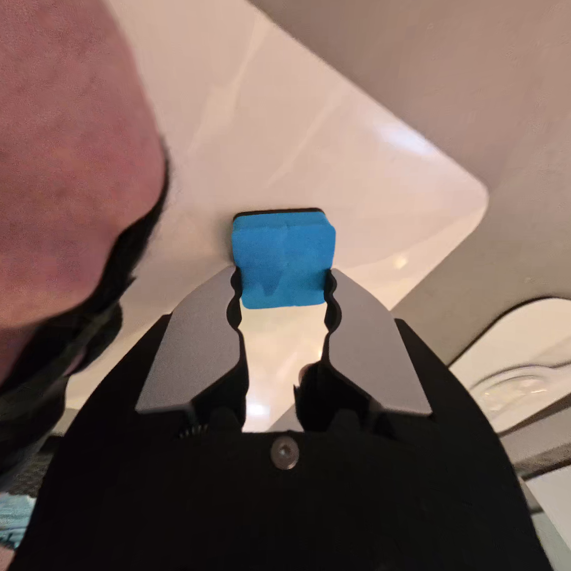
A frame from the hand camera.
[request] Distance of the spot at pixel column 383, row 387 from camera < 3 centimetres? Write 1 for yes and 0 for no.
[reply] 0
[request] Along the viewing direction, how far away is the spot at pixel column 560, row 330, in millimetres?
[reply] 198 millimetres
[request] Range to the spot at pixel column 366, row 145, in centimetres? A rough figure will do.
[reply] 11 centimetres
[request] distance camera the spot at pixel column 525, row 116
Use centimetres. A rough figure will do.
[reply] 11 centimetres
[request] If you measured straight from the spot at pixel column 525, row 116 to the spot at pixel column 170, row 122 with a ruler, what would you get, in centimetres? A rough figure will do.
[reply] 16 centimetres
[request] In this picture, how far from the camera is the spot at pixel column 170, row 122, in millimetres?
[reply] 101 millimetres
